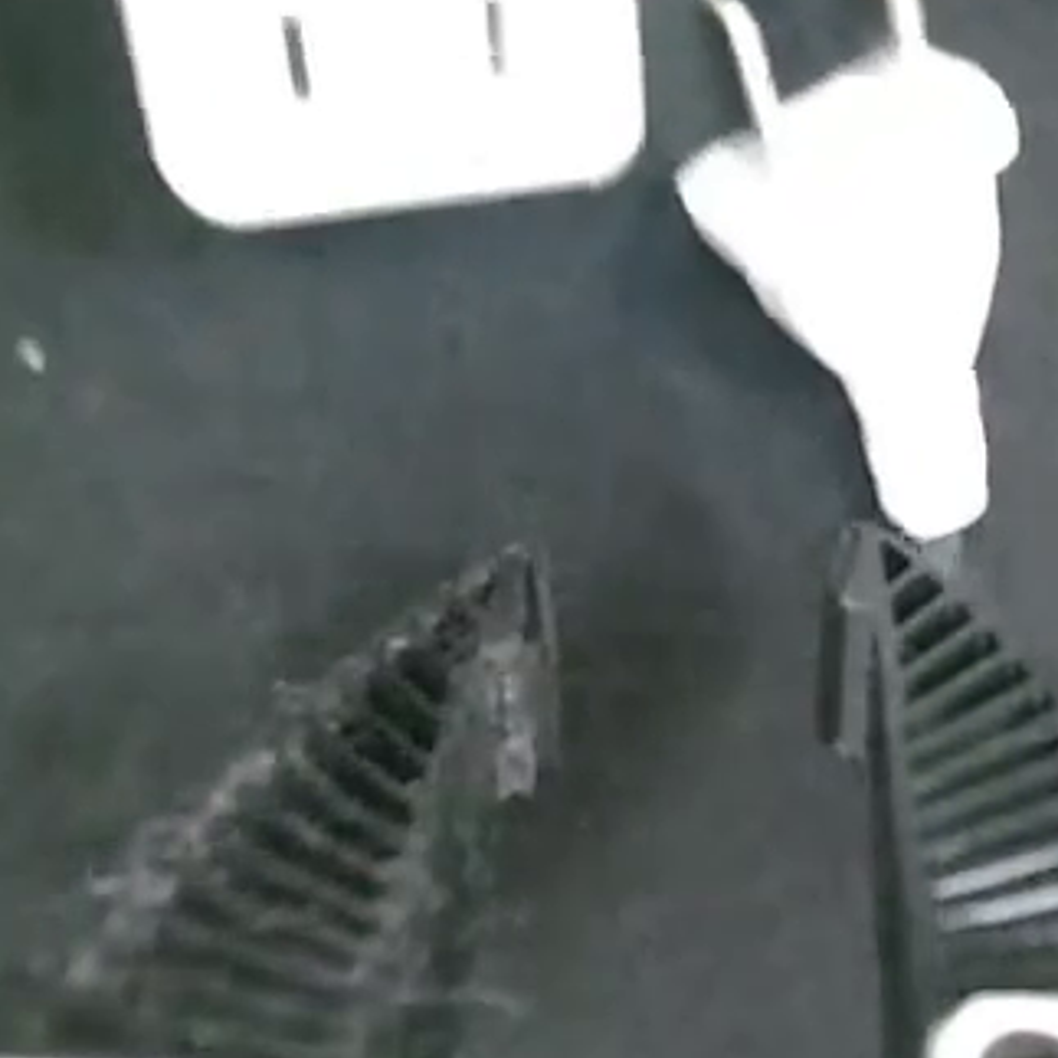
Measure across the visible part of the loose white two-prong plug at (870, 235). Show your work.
Real span ≈ 2.7 cm
Edges: (761, 306), (1020, 140)
Span in pixels = sqrt((1020 - 761)^2 + (306 - 140)^2) = 308 px
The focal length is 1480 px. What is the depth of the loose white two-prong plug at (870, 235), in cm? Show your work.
Distance from the camera = focal length * real span / span in pixels = 1480 * 2.7 / 308 = 13.0 cm
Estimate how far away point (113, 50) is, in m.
0.102
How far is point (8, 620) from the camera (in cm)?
11.6
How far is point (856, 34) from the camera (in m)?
0.118
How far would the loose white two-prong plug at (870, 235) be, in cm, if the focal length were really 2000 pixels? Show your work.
Distance from the camera = focal length * real span / span in pixels = 2000 * 2.7 / 308 = 17.5 cm
